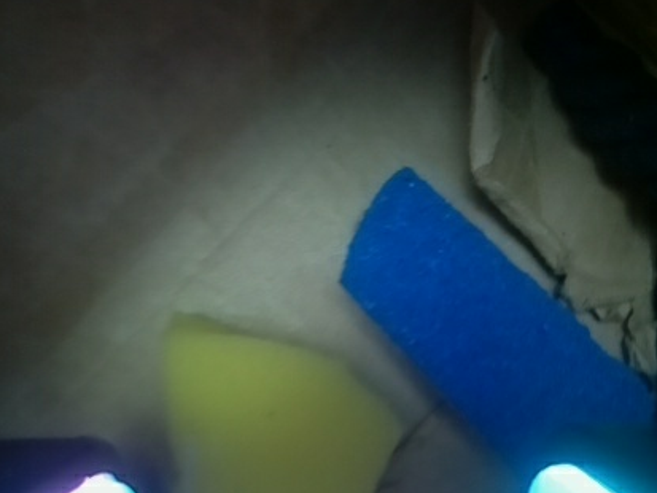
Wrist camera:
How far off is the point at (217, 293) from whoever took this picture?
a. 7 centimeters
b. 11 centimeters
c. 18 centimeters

b. 11 centimeters

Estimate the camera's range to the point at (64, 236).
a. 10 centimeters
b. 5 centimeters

a. 10 centimeters

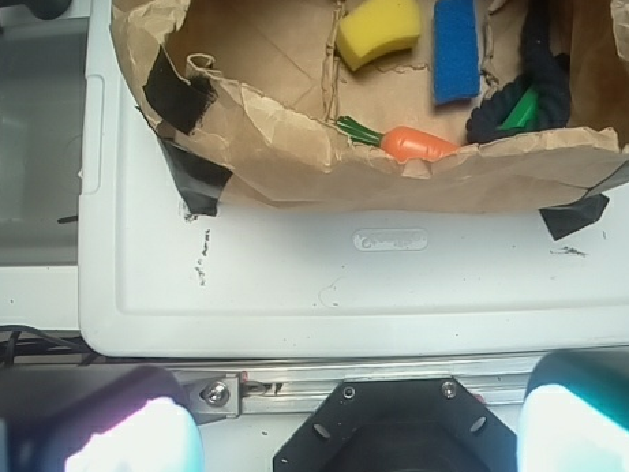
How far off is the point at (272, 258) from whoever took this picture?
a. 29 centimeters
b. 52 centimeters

a. 29 centimeters

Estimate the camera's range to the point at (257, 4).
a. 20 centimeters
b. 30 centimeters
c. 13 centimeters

b. 30 centimeters

